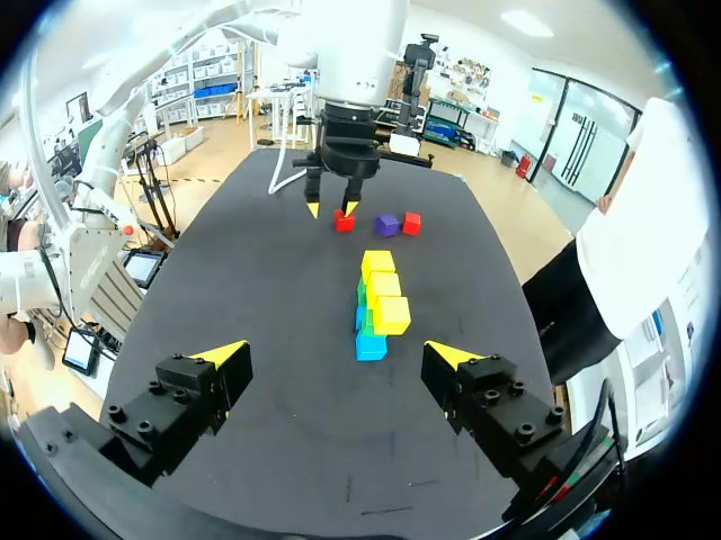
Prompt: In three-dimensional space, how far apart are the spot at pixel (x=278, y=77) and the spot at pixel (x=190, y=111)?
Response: About 5.4 ft

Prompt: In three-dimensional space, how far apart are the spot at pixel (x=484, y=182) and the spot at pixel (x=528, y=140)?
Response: About 7.1 ft

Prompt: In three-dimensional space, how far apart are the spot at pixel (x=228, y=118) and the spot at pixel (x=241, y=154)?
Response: About 6.5 ft

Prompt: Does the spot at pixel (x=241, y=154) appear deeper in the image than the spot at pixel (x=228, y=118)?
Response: No

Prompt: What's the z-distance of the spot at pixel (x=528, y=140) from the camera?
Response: About 10.0 ft

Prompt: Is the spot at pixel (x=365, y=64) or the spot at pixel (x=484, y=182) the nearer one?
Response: The spot at pixel (x=365, y=64)

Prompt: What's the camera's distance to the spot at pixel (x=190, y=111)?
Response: About 9.4 ft

